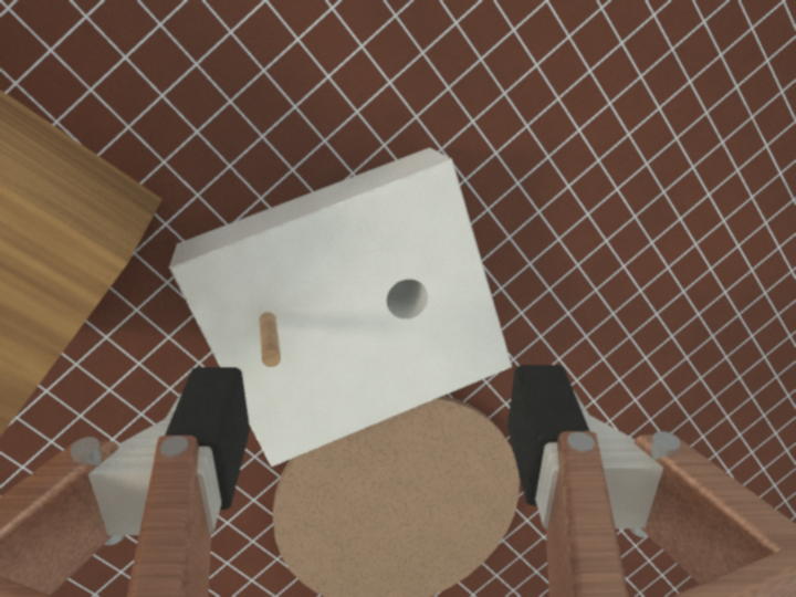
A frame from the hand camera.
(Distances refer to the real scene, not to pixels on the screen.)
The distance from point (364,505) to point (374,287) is 98 mm.
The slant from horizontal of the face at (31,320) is 0 deg.
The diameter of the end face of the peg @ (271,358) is 5 mm.
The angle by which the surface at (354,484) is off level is 0 deg.
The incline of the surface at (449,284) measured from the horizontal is 0 deg.
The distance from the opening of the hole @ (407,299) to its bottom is 19 mm.
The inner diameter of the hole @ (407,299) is 13 mm.
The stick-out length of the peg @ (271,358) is 26 mm.
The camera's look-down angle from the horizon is 66 deg.
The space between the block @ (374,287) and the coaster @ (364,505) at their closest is 5 mm.
